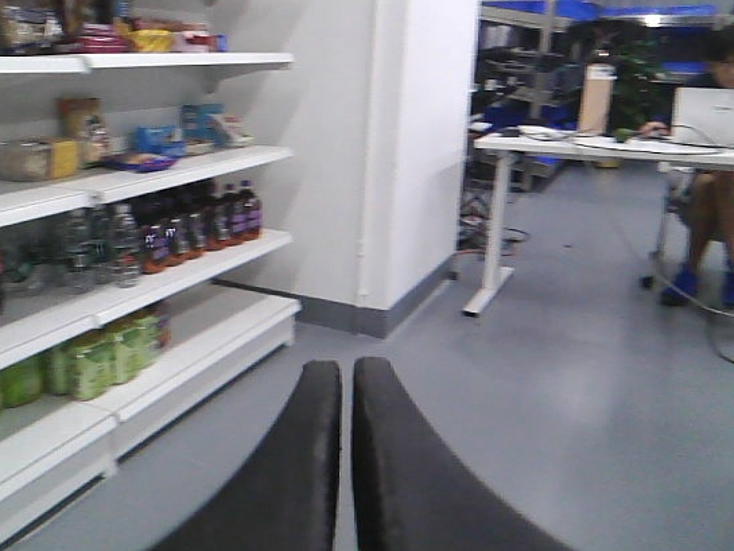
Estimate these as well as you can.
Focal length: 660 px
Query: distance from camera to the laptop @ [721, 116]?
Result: The depth of the laptop @ [721, 116] is 257 cm.
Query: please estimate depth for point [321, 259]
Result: Point [321, 259] has a depth from the camera of 236 cm.
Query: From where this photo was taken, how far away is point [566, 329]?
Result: The distance from the camera to point [566, 329] is 258 cm.
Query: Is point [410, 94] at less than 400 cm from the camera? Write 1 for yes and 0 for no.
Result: 1
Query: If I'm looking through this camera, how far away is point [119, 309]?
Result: The camera is separated from point [119, 309] by 157 cm.
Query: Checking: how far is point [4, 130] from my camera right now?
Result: From the lens, point [4, 130] is about 151 cm away.
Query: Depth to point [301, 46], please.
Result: Measured from the camera, point [301, 46] is 215 cm away.
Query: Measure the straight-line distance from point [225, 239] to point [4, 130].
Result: The direct distance between point [225, 239] and point [4, 130] works out to 72 cm.
